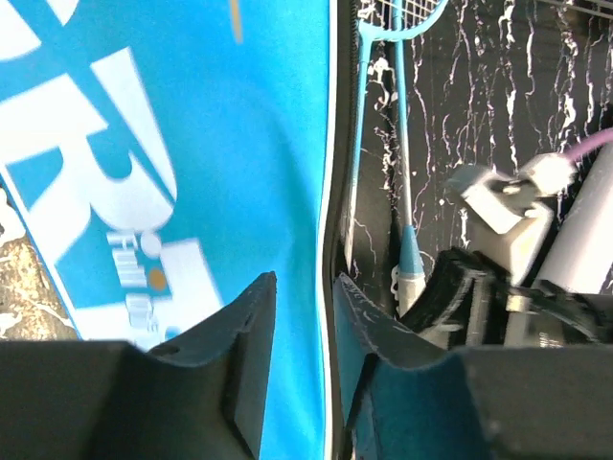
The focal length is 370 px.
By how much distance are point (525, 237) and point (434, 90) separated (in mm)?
209

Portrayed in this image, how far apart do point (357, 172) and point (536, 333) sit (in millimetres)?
182

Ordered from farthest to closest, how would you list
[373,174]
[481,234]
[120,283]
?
[373,174], [481,234], [120,283]

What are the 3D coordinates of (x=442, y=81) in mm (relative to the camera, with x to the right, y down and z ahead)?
(135, -151, 370)

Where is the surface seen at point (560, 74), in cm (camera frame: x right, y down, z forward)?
(31.9, -20.1, 46.6)

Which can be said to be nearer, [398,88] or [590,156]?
[398,88]

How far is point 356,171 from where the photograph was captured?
0.329 metres

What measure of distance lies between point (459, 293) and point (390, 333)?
15.0 cm

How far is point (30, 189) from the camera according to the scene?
0.206 meters

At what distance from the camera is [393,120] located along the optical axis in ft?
1.128

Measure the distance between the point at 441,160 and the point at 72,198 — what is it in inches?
12.71

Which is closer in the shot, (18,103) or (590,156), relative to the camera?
(18,103)

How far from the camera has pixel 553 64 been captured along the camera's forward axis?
457 mm

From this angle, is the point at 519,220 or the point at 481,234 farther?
the point at 481,234

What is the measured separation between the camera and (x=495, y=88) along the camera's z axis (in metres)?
0.409

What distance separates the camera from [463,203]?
22.6 cm

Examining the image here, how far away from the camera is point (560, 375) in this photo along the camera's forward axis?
34 mm

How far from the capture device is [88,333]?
0.740 ft

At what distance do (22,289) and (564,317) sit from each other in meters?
0.327

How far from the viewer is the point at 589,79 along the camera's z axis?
500 millimetres

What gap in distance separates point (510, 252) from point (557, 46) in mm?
392

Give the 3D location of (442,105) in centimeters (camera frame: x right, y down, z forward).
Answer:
(13.6, -12.8, 37.3)

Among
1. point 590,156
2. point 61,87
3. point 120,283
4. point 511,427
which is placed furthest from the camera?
point 590,156
